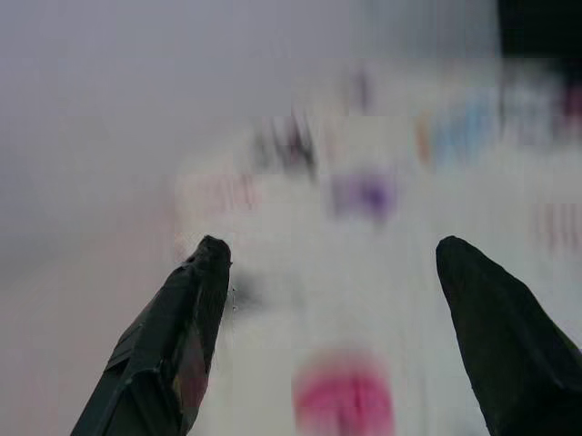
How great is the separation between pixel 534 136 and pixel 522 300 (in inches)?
15.69

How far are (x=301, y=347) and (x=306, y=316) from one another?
0.03m

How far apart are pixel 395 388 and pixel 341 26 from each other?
868 mm

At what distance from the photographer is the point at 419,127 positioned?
49.4 cm

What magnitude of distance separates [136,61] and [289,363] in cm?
78.0

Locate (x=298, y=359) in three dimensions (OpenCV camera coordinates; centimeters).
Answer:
(0.2, 10.2, 27.0)

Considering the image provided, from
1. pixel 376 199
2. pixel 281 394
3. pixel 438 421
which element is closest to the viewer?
pixel 438 421

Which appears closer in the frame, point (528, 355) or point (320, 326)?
point (528, 355)

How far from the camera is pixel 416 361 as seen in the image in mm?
243

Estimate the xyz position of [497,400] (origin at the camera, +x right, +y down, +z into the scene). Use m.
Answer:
(0.041, 0.036, 0.075)

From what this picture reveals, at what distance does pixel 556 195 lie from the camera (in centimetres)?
32.5

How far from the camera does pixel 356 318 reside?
0.938ft

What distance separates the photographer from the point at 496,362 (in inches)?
2.97

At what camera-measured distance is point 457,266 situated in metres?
0.10

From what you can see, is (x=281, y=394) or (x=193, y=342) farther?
(x=281, y=394)

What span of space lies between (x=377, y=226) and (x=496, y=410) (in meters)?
0.30

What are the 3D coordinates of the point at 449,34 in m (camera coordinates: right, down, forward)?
(0.312, -0.372, 0.753)

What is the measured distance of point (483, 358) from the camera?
8.1 centimetres

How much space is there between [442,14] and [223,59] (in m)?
0.57

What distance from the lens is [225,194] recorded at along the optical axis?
527 mm

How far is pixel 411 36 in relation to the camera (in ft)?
2.55

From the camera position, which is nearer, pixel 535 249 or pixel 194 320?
pixel 194 320

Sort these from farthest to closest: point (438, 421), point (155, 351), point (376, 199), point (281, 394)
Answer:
point (376, 199) > point (281, 394) > point (438, 421) > point (155, 351)
